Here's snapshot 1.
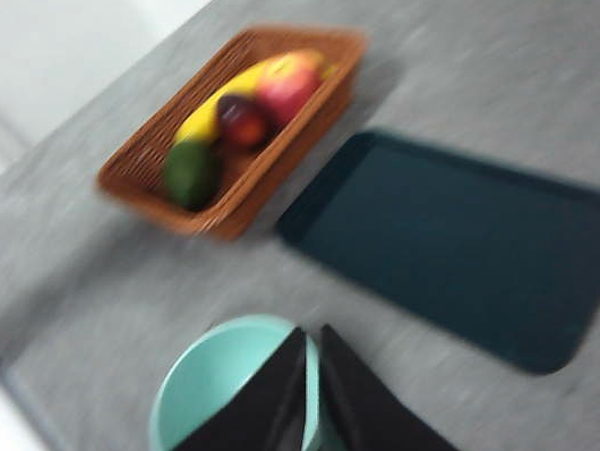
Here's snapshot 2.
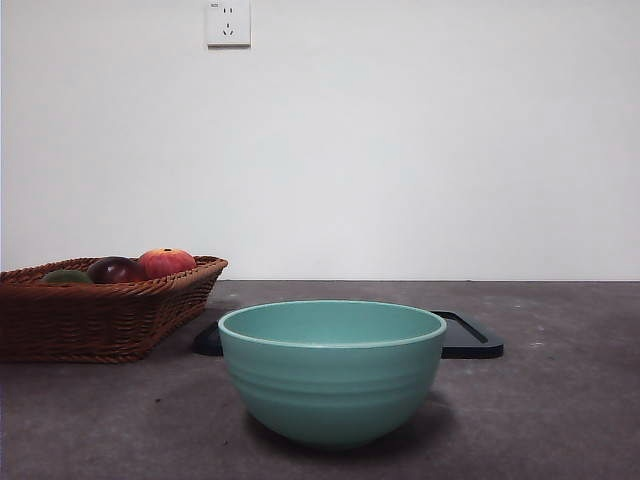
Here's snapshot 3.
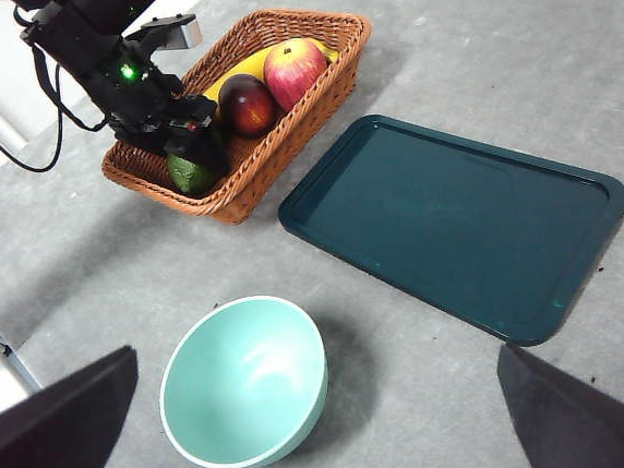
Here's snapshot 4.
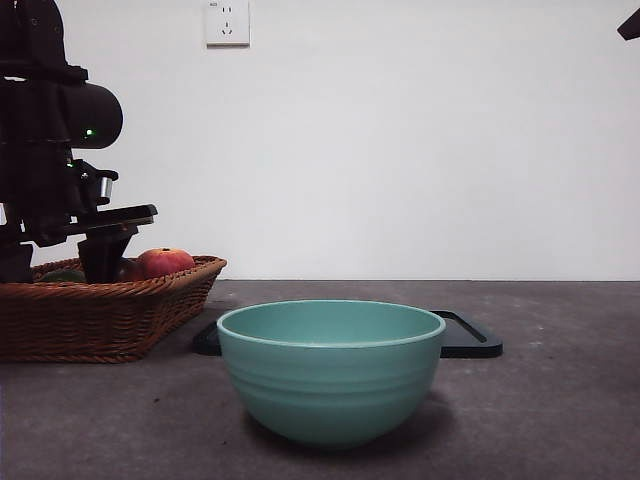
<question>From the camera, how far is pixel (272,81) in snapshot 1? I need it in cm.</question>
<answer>The camera is separated from pixel (272,81) in snapshot 1 by 52.4 cm.</answer>
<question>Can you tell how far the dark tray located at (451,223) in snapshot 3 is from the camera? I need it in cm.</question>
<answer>The photo places the dark tray located at (451,223) in snapshot 3 at a depth of 41.7 cm.</answer>
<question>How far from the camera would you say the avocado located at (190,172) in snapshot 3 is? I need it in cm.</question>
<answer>The depth of the avocado located at (190,172) in snapshot 3 is 49.5 cm.</answer>
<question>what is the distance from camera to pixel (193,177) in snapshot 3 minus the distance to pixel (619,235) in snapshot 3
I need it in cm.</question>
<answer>The additional distance from the camera to pixel (193,177) in snapshot 3, beyond pixel (619,235) in snapshot 3, is 13.1 cm.</answer>
